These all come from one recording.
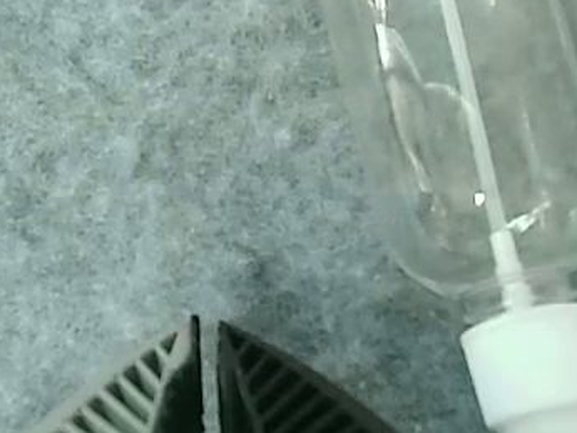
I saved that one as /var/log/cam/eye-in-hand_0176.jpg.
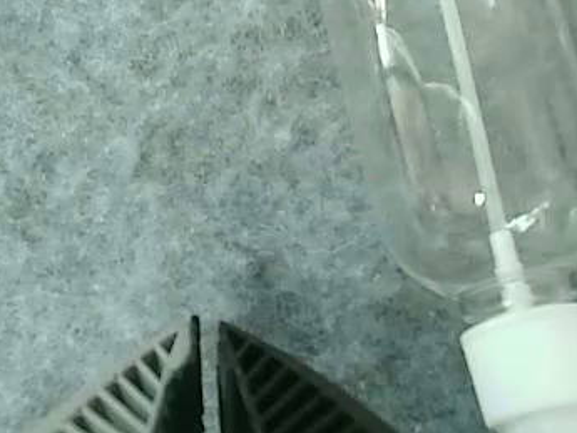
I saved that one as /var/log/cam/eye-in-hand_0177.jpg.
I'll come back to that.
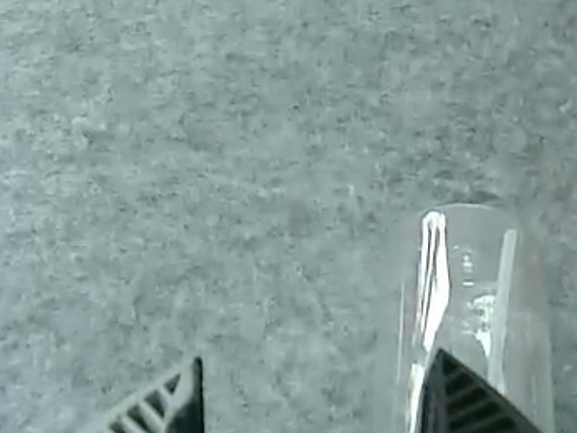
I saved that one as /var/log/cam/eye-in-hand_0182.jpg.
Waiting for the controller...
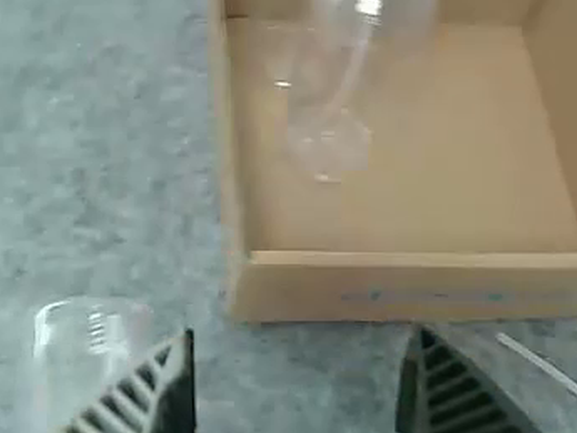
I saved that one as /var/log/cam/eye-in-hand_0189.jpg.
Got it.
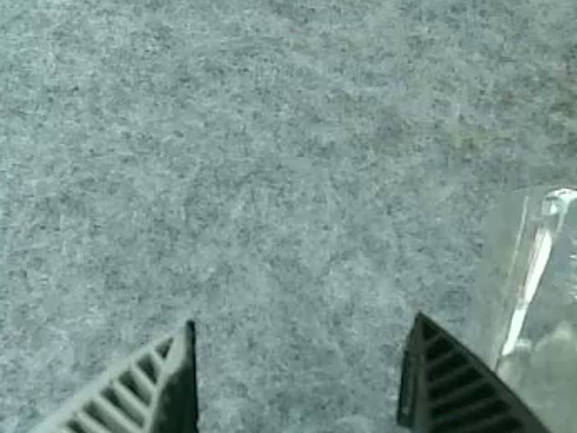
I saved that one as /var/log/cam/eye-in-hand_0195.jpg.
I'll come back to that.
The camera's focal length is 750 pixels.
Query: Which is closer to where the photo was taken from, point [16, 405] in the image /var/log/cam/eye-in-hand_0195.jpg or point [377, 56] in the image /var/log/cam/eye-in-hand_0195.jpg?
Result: Point [16, 405] in the image /var/log/cam/eye-in-hand_0195.jpg.
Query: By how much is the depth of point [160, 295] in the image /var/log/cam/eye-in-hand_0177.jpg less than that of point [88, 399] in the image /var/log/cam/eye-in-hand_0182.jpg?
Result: 0.032 m.
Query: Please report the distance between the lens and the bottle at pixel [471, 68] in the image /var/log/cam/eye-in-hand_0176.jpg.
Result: 0.154 m.
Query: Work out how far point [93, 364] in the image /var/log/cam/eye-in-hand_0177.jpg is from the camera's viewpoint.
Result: 0.162 m.
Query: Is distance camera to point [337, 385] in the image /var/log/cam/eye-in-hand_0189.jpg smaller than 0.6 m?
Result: Yes.
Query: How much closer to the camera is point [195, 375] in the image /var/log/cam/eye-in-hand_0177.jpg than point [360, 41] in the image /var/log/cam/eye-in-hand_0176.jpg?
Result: 0.033 m.
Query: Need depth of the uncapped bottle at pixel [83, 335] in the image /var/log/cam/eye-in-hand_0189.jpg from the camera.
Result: 0.256 m.
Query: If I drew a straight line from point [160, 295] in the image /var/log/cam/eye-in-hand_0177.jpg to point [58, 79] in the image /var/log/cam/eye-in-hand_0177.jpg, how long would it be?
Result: 0.055 m.
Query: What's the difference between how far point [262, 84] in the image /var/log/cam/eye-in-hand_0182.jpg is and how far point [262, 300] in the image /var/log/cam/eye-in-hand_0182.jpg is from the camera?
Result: 0.045 m.
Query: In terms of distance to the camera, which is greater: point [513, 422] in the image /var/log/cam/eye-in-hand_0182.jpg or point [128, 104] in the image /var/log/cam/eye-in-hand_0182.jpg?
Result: Point [128, 104] in the image /var/log/cam/eye-in-hand_0182.jpg.
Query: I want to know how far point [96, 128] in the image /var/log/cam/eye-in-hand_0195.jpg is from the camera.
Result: 0.199 m.
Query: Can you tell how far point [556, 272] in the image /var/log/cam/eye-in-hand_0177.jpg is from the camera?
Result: 0.142 m.
